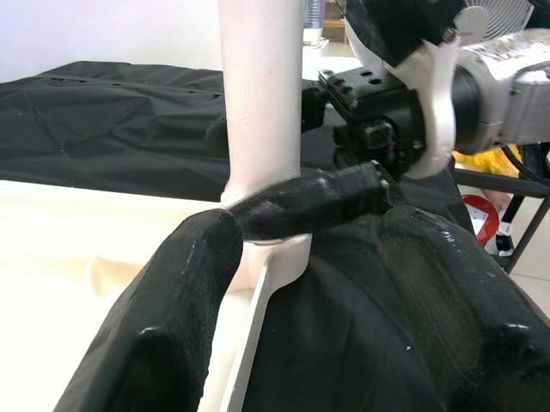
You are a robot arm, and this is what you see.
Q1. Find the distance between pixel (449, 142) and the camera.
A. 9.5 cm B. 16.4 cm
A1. B

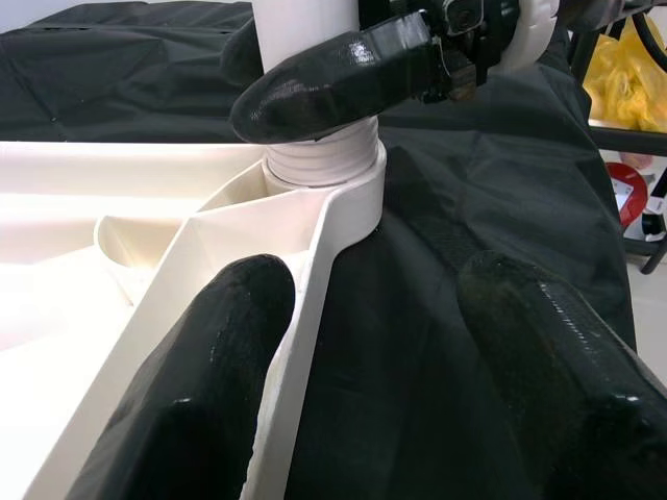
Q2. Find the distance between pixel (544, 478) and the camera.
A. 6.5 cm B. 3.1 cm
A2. A

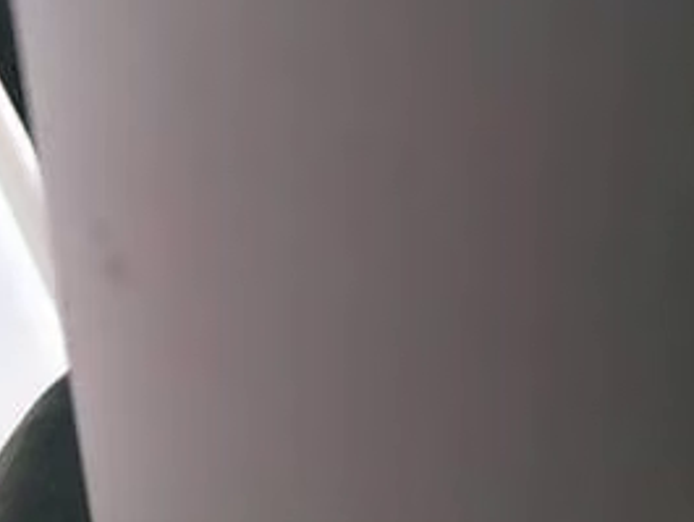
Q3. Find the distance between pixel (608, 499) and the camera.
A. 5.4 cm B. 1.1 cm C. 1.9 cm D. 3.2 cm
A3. A

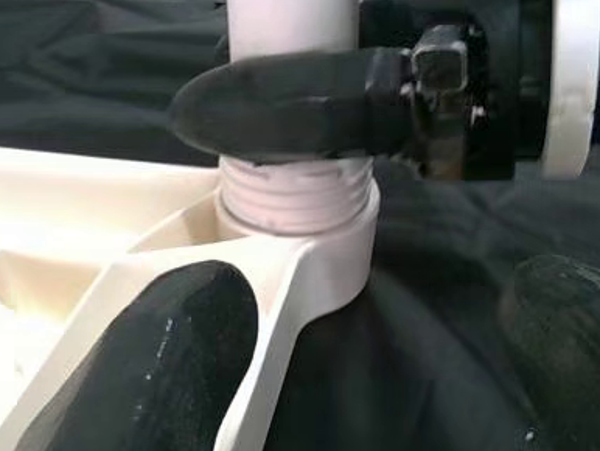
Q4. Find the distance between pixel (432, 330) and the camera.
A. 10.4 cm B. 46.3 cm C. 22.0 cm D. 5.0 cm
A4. C

